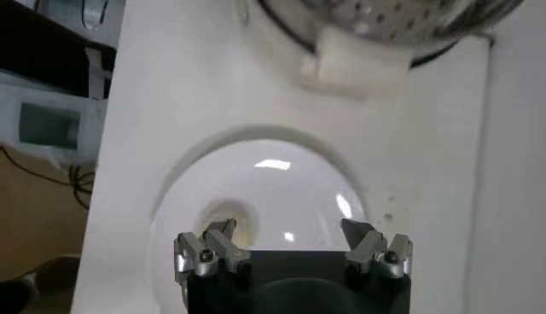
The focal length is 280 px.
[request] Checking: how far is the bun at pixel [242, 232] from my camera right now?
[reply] Maybe 408 mm.
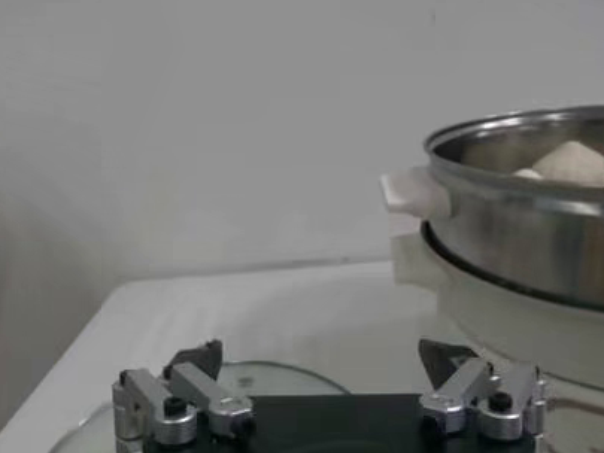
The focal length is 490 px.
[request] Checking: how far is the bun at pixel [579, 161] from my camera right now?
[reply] Maybe 424 mm.
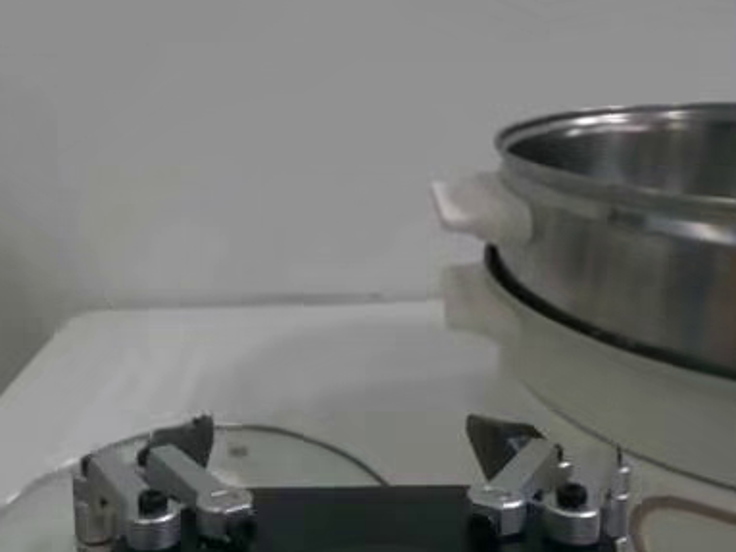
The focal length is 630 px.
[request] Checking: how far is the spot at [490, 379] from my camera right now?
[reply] Maybe 552 mm.
